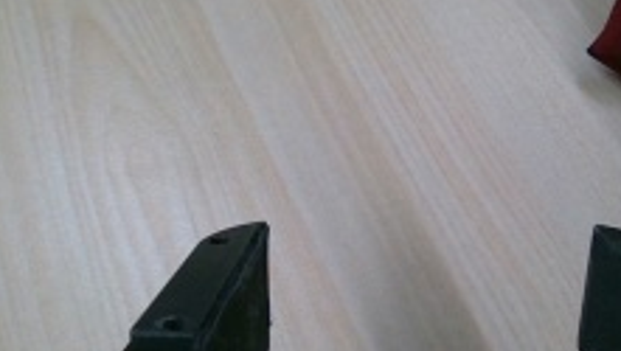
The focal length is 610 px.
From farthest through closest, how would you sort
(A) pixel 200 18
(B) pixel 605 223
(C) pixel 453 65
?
1. (A) pixel 200 18
2. (C) pixel 453 65
3. (B) pixel 605 223

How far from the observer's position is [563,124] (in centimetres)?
16.1

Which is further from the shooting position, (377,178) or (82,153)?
(82,153)

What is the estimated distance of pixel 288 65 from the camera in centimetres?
18.6

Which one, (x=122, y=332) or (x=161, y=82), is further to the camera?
(x=161, y=82)

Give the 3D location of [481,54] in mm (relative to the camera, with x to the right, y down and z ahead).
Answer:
(49, -34, 173)

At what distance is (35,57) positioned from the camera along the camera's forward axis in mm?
207

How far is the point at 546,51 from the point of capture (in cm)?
17.0

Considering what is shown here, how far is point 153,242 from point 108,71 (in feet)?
0.194

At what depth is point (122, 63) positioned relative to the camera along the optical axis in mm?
199

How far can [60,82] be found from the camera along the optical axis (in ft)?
0.660

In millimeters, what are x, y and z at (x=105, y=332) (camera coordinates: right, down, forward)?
(-55, 43, 168)

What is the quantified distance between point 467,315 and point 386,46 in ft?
0.267

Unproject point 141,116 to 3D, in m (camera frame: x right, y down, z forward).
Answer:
(-0.050, -0.017, 0.190)

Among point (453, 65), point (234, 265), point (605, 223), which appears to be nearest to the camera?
point (234, 265)

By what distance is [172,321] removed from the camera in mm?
74

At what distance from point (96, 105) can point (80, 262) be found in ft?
0.161

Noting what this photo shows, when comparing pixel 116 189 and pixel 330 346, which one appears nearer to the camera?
pixel 330 346

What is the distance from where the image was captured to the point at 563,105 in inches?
6.42

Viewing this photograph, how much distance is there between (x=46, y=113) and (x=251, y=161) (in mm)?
69

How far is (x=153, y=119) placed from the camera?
18.9cm
